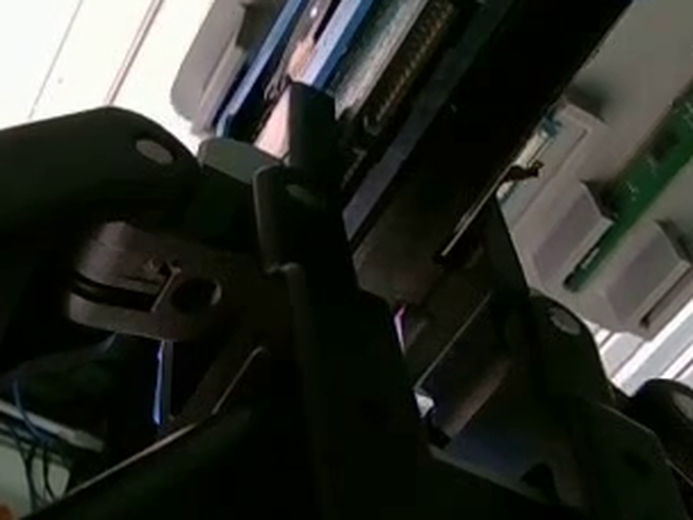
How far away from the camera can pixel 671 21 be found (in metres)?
0.30

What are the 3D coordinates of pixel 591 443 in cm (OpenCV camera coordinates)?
(2.6, 1.9, 9.6)

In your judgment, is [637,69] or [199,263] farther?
[637,69]

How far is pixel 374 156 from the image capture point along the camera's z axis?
5.43 inches

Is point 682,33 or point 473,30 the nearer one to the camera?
point 473,30

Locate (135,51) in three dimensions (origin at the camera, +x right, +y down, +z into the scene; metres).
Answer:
(-0.074, -0.073, 0.311)

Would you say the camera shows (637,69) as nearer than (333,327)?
No

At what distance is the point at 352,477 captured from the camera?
76mm

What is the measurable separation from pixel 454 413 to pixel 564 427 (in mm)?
28

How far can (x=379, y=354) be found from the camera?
3.64 inches

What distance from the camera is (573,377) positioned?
0.378 feet

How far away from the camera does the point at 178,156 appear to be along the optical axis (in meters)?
0.11

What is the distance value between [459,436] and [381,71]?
0.06 metres

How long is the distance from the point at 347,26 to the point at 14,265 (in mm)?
94

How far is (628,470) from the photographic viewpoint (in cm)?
9.4

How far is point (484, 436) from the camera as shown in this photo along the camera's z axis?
4.73 inches

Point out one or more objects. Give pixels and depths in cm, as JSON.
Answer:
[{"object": "disk", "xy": [422, 49], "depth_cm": 13.5}]
